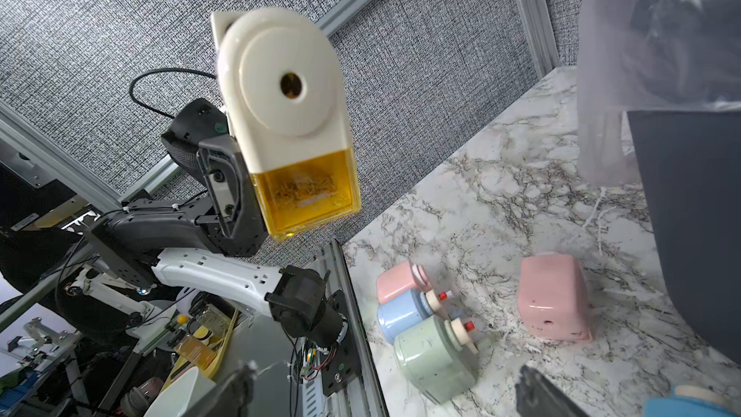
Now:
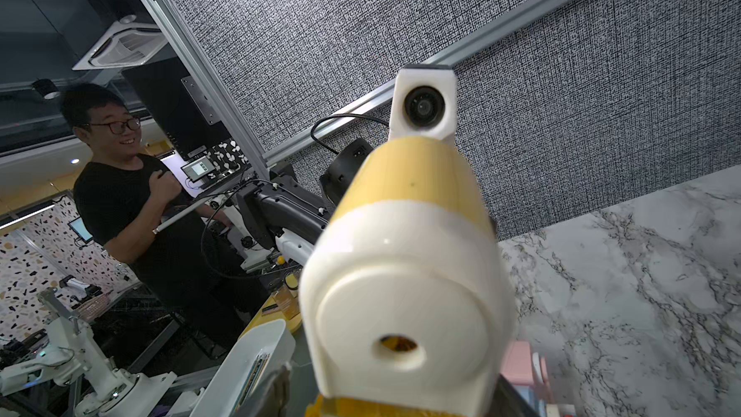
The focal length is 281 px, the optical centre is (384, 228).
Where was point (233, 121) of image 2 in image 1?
[69, 173]
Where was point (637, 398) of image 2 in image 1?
[489, 266]
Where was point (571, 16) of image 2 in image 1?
[375, 15]
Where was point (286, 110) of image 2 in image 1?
[134, 145]
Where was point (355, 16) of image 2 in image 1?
[185, 38]
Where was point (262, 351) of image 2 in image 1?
[179, 413]
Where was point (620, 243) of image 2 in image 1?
[462, 175]
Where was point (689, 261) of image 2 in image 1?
[501, 168]
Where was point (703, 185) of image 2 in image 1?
[500, 119]
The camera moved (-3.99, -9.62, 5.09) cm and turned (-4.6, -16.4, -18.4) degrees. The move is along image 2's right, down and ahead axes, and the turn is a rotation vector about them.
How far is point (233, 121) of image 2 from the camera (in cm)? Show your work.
Match in image 1: (69, 173)
Lens distortion: small, but non-square pixels can throw off triangulation
Depth ≈ 64.9 cm
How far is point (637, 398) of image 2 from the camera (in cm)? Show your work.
Match in image 1: (489, 266)
Lens distortion: small, but non-square pixels can throw off triangulation
Depth ≈ 32.8 cm
